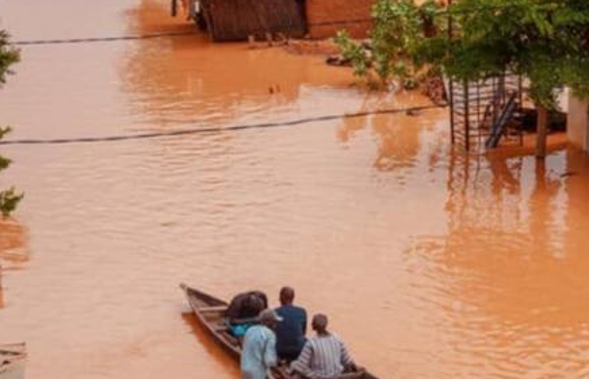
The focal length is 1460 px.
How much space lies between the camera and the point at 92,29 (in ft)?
131

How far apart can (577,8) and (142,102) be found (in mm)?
10661

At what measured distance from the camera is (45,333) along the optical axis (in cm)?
1878

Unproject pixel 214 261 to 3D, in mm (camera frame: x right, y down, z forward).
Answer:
(-1154, 1047, 21250)

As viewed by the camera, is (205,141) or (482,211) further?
(205,141)

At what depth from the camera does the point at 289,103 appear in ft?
102

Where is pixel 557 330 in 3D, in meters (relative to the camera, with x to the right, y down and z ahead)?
(3.32, 1.79, 18.43)

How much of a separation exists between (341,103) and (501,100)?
4.62 meters

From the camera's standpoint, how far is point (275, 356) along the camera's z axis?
16.3m

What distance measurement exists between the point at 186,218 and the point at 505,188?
18.2 ft

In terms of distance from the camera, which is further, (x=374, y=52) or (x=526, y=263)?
(x=374, y=52)

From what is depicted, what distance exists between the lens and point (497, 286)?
797 inches

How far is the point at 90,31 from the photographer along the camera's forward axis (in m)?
39.5

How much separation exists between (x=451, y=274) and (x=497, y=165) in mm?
5795

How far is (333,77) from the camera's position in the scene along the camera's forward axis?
33.6 meters

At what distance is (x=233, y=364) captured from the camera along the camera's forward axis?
17589 millimetres

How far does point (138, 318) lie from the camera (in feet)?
63.0

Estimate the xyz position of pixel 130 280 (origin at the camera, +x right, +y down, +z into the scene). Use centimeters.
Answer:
(-229, 128, 2064)

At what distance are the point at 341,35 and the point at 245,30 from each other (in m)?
6.30

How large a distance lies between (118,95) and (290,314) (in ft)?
53.4

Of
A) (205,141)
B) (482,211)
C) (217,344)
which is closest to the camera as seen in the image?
(217,344)

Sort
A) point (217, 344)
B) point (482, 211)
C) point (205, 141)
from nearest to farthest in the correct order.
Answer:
point (217, 344) → point (482, 211) → point (205, 141)
